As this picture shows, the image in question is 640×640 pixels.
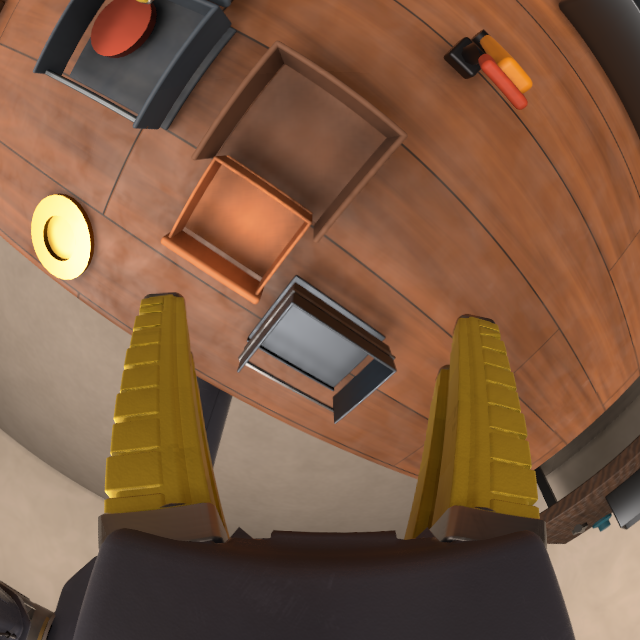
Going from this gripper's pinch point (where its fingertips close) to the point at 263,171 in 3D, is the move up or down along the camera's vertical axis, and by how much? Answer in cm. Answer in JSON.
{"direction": "up", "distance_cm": 14.9}

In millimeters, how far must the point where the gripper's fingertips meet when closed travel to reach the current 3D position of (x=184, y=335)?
64

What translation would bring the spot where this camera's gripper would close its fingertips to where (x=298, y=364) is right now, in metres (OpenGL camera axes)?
(-0.027, -0.044, -0.237)

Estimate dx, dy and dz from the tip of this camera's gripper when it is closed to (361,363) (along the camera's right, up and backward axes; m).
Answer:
(0.052, -0.044, -0.245)

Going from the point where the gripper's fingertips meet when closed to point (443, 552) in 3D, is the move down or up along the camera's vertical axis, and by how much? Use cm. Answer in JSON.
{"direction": "down", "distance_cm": 3.2}

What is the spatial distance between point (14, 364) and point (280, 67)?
257.2cm

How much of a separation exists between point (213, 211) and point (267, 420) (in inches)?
60.50

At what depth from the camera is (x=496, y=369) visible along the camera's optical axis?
0.325ft

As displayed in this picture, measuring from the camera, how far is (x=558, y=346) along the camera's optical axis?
0.39 m

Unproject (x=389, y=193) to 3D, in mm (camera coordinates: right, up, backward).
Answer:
(68, 124, -288)

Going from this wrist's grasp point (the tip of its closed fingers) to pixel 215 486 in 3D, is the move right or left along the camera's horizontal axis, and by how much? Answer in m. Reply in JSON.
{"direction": "left", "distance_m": 0.034}

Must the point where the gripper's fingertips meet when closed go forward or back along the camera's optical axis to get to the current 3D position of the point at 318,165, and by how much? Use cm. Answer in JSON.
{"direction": "forward", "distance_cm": 12.1}

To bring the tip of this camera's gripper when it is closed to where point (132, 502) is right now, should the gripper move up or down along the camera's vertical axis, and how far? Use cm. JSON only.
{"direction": "down", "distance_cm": 2.6}

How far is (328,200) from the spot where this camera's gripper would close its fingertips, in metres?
0.18

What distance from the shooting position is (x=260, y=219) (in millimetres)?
289

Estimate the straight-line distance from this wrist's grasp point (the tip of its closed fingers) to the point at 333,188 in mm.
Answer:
188

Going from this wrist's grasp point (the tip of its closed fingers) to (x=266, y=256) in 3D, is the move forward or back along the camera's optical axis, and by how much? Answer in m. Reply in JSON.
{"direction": "forward", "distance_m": 0.162}

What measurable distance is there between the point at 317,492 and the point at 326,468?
34.3 cm

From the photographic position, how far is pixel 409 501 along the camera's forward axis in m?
2.21

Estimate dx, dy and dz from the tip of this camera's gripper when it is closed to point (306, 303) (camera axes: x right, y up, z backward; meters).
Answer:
(-0.013, 0.025, -0.142)
